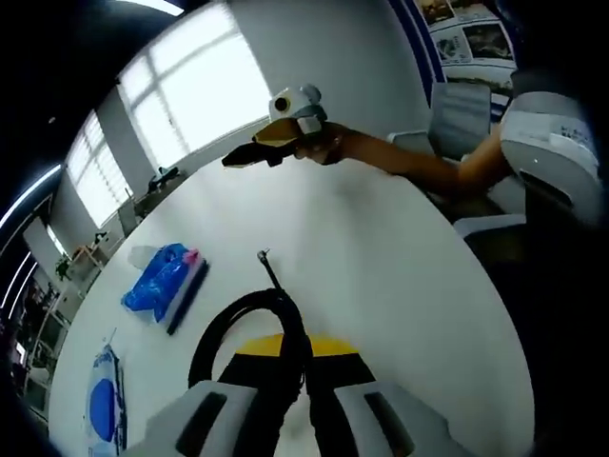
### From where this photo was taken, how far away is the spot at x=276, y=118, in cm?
27.6

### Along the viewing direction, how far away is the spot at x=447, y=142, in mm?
797

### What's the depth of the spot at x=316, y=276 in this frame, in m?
0.204

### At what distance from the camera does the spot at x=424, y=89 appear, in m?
1.214

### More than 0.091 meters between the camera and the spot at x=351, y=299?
yes

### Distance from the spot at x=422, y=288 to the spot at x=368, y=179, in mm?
234

